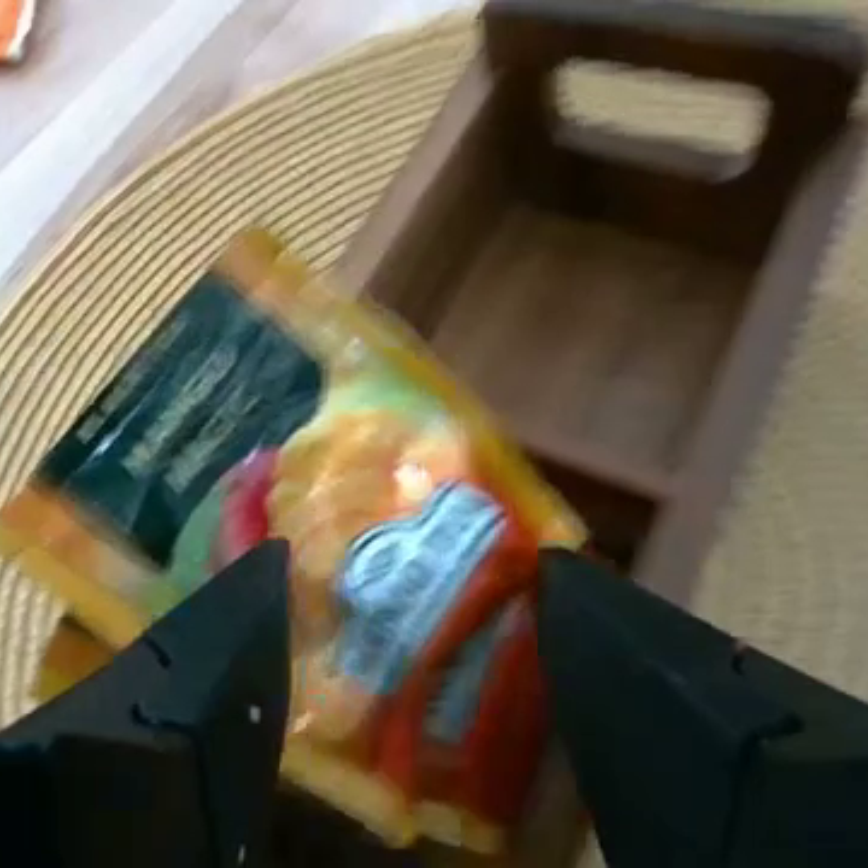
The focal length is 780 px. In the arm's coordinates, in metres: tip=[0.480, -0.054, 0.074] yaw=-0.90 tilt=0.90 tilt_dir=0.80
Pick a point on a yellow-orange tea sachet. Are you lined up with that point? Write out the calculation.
Yellow-orange tea sachet: pixel (300, 517)
Spot straight below the gripper: (424, 580)
Gap right in the picture ≈ -0.018 m
Gap up in the picture ≈ 0.011 m
Picture right, in the arm's axes = (cos(yaw), sin(yaw)) = (cos(-0.90), sin(-0.90)) = (0.622, -0.783)
Picture up, in the arm's axes = (-sin(yaw), cos(yaw)) = (0.783, 0.622)
Move = gap right × picture right + gap up × picture up = -0.018 × (0.622, -0.783) + 0.011 × (0.783, 0.622) = (-0.003, 0.021) m
Goal = tip + move = (0.480, -0.054) + (-0.003, 0.021) = (0.477, -0.033) m
Distance to move = √((-0.003)² + 0.021²) = 0.021 m
Lined up (within 0.02 m)? 0.021 ≥ 0.02, so no
